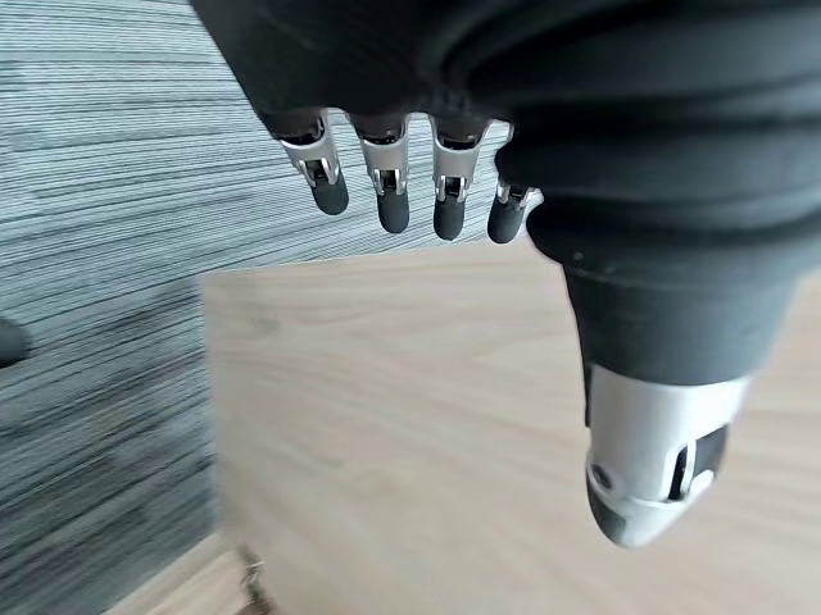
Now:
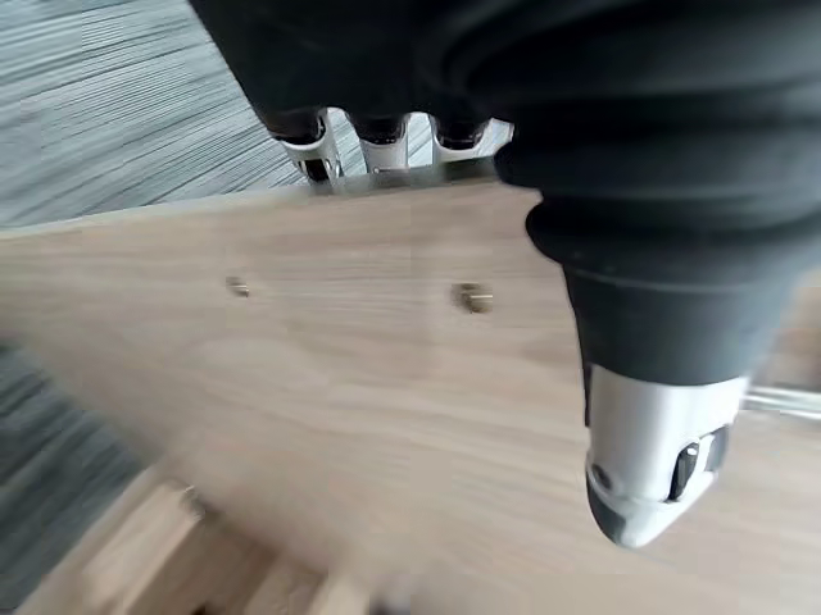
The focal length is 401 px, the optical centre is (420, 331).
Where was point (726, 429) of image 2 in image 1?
on the gripper
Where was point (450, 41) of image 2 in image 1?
on the gripper
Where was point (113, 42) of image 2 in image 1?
hidden
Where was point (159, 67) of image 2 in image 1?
hidden
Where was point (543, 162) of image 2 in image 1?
on the gripper
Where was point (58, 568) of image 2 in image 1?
out of view
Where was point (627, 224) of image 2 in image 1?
on the gripper
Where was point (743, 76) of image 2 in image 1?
on the gripper
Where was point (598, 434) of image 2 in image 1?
on the gripper
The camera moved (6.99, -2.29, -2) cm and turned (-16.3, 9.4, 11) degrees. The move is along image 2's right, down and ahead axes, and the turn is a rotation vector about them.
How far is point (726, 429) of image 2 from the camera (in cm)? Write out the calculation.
Same point in image 1: it moves with the camera, so can't triangulate
Estimated depth ≈ 7.1 cm
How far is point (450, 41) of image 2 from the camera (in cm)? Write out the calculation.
Same point in image 1: it moves with the camera, so can't triangulate
Estimated depth ≈ 5.9 cm
